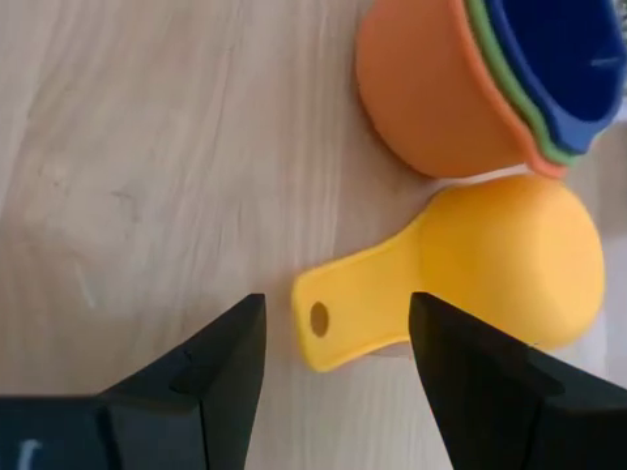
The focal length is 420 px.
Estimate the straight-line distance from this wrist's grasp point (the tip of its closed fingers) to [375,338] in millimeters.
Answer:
37

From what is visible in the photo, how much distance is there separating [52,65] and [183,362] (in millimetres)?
83

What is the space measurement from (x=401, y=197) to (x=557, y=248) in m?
0.054

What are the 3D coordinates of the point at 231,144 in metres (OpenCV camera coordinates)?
(-0.024, -0.027, 0.125)

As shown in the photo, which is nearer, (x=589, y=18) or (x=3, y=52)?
(x=3, y=52)

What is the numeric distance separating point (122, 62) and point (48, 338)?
0.073m

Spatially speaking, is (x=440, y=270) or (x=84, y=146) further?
(x=440, y=270)

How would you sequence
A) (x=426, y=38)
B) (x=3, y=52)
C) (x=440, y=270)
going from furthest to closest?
(x=440, y=270) → (x=426, y=38) → (x=3, y=52)

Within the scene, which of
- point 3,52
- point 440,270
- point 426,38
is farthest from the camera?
point 440,270

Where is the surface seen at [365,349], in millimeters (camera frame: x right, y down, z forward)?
(16, 37, 137)

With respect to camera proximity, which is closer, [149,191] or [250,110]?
[149,191]

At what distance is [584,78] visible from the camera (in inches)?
5.91

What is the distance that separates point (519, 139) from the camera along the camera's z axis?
120 mm

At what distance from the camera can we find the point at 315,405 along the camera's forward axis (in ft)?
0.420

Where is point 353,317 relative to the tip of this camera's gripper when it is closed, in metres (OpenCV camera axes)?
(0.007, 0.007, 0.026)

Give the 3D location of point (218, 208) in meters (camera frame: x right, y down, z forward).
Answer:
(-0.027, -0.008, 0.120)

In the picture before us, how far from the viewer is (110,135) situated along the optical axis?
0.106 meters

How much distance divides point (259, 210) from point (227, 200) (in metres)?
0.010

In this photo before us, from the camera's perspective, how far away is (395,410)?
145mm

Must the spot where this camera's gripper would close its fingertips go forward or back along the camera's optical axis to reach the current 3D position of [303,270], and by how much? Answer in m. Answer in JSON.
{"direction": "forward", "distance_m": 0.023}

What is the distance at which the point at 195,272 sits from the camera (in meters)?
0.113

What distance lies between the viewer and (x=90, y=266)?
0.326 feet

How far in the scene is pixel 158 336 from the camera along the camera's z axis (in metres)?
0.106

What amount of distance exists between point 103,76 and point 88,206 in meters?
0.035

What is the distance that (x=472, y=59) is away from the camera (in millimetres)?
113

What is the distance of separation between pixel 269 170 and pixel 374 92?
4.7cm

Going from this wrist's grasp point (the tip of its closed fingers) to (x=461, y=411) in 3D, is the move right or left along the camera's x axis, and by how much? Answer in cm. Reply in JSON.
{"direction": "right", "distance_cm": 2.2}
